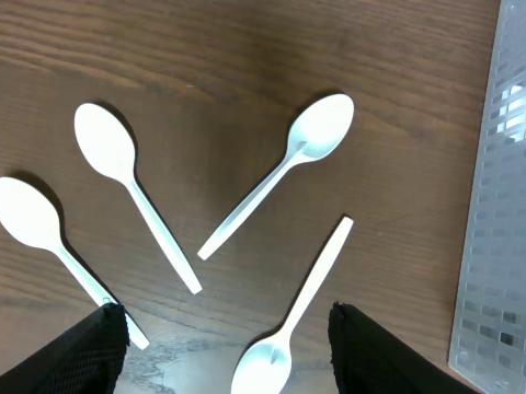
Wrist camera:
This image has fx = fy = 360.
### Is the handle seen at column 161, row 233 sitting left or right of the fingertips? Reply in plain English.
Left, as far as I can tell.

### Operator question: is the white plastic spoon seen at column 322, row 124 on the right of the gripper?
Yes

### if the hand moves 0.41 m straight ahead, does it still fall short of the handle seen at column 161, row 233
No

### How far is it, along the gripper's heading, from the fingertips to the white plastic spoon seen at column 322, row 124, in meters? Reply in plain English.
0.203 m ahead.

